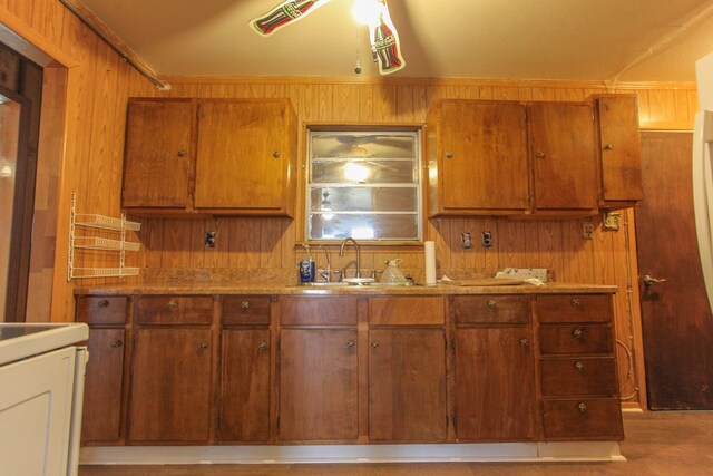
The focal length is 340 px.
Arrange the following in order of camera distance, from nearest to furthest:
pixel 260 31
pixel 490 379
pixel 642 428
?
1. pixel 260 31
2. pixel 490 379
3. pixel 642 428

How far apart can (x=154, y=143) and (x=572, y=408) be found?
294 cm

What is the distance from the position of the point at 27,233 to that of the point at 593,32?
3395mm

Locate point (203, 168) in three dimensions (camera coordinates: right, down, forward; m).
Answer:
(-1.00, -0.45, 2.24)

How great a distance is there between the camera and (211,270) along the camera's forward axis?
2475mm

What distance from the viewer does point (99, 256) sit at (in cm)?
206

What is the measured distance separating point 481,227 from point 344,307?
129 centimetres

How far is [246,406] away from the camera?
5.95ft

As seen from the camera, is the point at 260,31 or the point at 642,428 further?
the point at 642,428

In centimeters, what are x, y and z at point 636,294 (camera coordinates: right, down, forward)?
(210, 43, 258)

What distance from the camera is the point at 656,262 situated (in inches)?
102

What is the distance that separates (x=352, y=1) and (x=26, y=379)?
83.4 inches

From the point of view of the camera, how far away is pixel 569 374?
186 centimetres

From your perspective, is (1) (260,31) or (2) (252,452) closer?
(1) (260,31)

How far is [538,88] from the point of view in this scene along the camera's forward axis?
2674 mm

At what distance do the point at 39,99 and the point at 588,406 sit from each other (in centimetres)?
330

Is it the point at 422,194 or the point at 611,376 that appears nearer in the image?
the point at 611,376

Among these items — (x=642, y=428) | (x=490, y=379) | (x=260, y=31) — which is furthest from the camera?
(x=642, y=428)

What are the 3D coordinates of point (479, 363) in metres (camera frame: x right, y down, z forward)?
(0.67, 0.68, 1.86)

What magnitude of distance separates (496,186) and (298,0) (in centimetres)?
159

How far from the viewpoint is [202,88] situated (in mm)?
2607

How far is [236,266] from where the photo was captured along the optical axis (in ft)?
8.17

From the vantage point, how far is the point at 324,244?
8.25 feet
